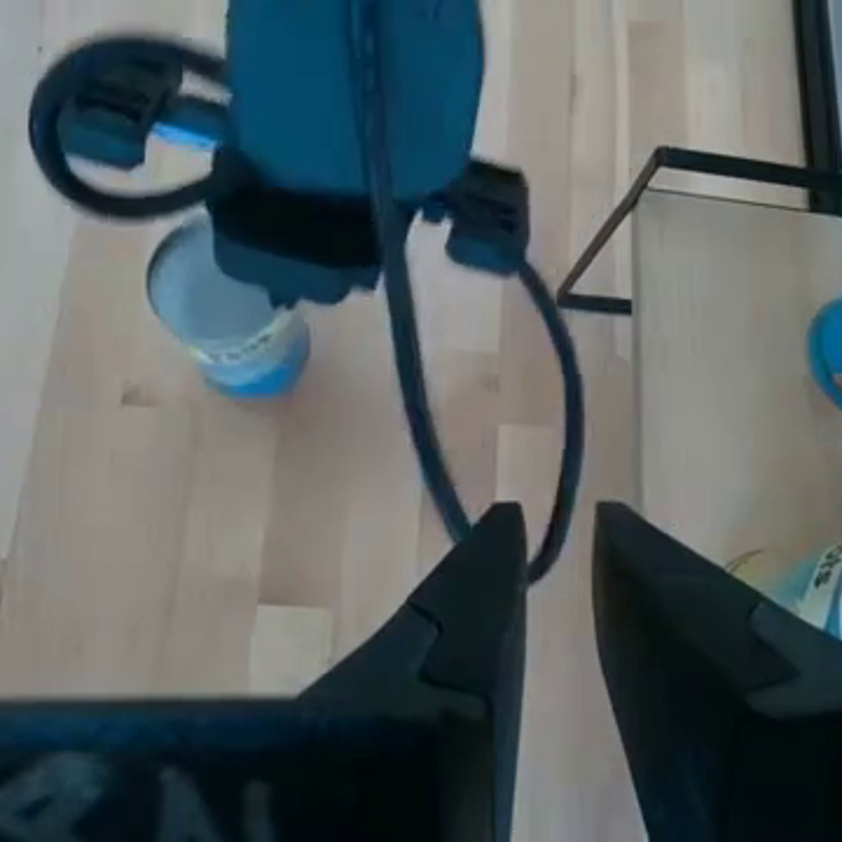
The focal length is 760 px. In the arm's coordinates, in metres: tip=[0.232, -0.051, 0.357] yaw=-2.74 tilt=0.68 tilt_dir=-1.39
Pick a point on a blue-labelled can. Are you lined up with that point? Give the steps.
Blue-labelled can: pixel (244, 337)
Going straight down, the gripper lands at: (393, 633)
Offset right in the image ≈ -0.084 m
Offset up in the image ≈ 0.137 m
Image right, in the arm's axes = (cos(yaw), sin(yaw)) = (cos(-2.74), sin(-2.74)) = (-0.920, -0.391)
Image up, in the arm's axes = (-sin(yaw), cos(yaw)) = (0.391, -0.920)
Move = offset right × image right + offset up × image up = -0.084 × (-0.920, -0.391) + 0.137 × (0.391, -0.920) = (0.131, -0.093) m
Goal = tip + move = (0.232, -0.051) + (0.131, -0.093) = (0.363, -0.144) m
Distance to move = √(0.131² + (-0.093)²) = 0.161 m
Lined up (within 0.02 m)? 0.161 ≥ 0.02, so no
